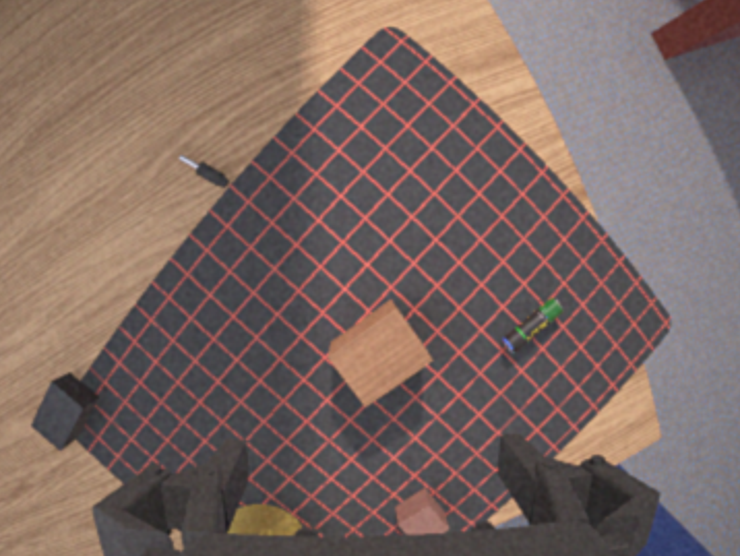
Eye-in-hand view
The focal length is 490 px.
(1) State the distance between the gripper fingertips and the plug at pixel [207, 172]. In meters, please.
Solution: roughly 0.260 m
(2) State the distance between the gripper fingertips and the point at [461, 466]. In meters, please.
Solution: roughly 0.254 m
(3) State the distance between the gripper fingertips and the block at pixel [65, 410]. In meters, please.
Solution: roughly 0.306 m
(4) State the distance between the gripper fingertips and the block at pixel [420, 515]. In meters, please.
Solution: roughly 0.235 m
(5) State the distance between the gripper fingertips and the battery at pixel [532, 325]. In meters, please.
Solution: roughly 0.235 m
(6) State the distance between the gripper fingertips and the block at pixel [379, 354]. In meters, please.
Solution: roughly 0.167 m
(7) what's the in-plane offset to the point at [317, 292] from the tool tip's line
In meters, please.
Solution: left by 0.028 m / up by 0.028 m
